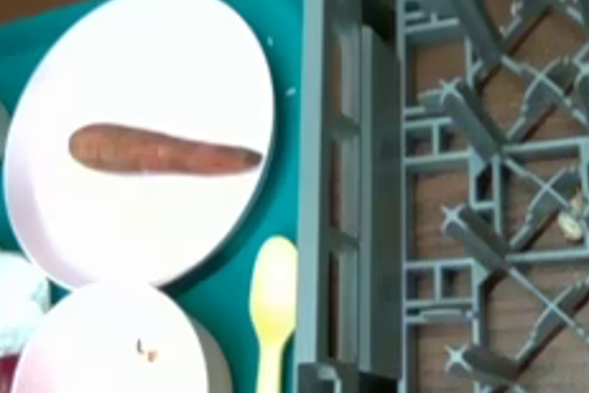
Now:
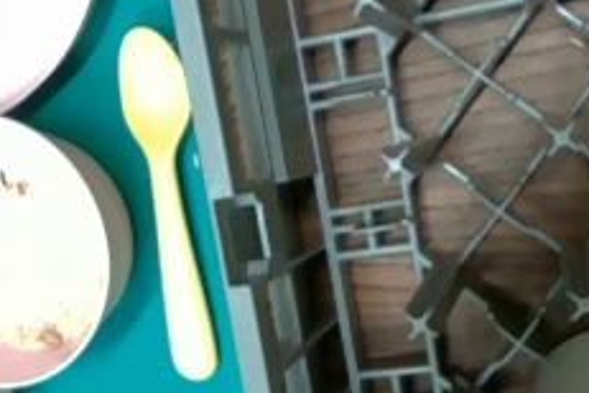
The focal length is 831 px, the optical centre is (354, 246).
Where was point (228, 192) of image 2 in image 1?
[311, 360]
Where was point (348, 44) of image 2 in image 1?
[447, 273]
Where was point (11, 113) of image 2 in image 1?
[161, 288]
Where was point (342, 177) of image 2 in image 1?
[426, 391]
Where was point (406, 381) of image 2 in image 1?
out of view
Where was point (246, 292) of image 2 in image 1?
out of view
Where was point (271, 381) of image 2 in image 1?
out of view
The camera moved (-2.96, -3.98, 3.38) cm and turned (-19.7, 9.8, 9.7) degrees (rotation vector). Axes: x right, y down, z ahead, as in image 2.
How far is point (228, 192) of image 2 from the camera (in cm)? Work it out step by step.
Match in image 1: (311, 360)
Lens distortion: small
Corrected for the turn = (311, 360) rotated by (19.7, -9.8, -9.7) degrees = (160, 90)
Shift in y = 90 - 192 = -102 px
Pixels from centre = 90 - 246 = -156 px
Depth = (focal length * move down - pixels from centre * move ahead) / shift = (831 * (-3.98) - (-156) * 3.38) / (-102) = (-3307.38 - (-527.28)) / (-102) = -2780.1 / (-102) = 27.3 cm
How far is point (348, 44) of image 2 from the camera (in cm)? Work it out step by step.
Match in image 1: (447, 273)
Lens distortion: small
Corrected for the turn = (447, 273) rotated by (19.7, -9.8, -9.7) degrees = (283, -25)
Shift in y = -25 - 44 = -69 px
Pixels from centre = -25 - 246 = -271 px
Depth = (focal length * move down - pixels from centre * move ahead) / shift = (831 * (-3.98) - (-271) * 3.38) / (-69) = (-3307.38 - (-915.98)) / (-69) = -2391.4 / (-69) = 34.7 cm
